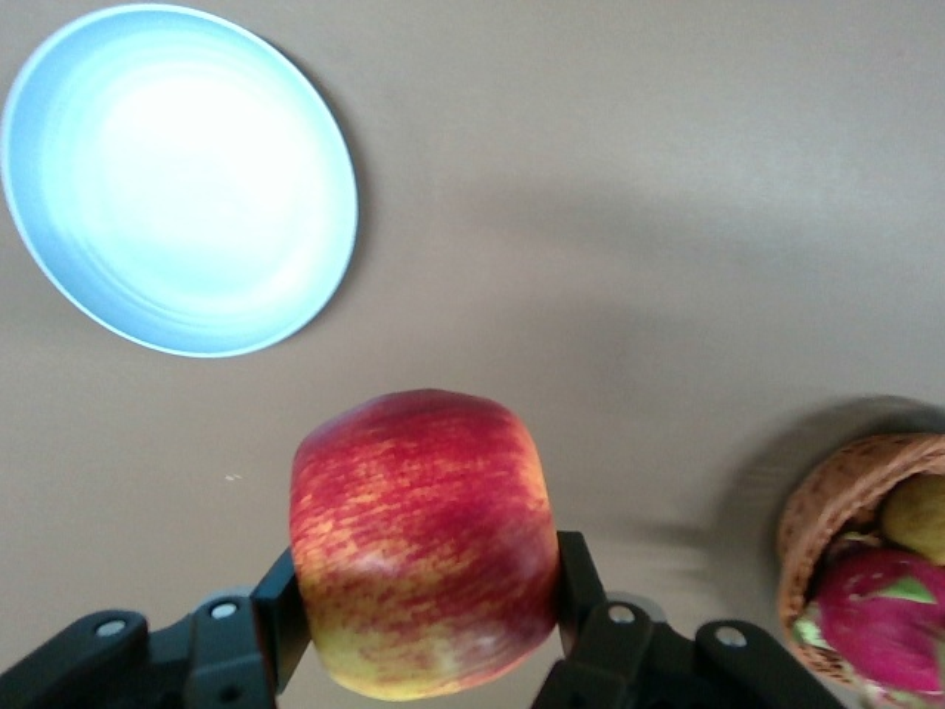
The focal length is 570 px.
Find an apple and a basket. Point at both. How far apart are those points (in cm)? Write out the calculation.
Apple: pixel (424, 538), depth: about 11.7 cm
Basket: pixel (848, 486), depth: about 39.9 cm
Difference across the image: about 27.7 cm
Depth difference = 39.9 - 11.7 = 28.2 cm
Straight-line distance = sqrt(difference across the image^2 + depth difference^2) = sqrt(27.7^2 + 28.2^2) = 39.5 cm
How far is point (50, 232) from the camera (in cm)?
34.1
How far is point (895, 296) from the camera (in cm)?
41.3
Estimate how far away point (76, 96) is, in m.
0.323
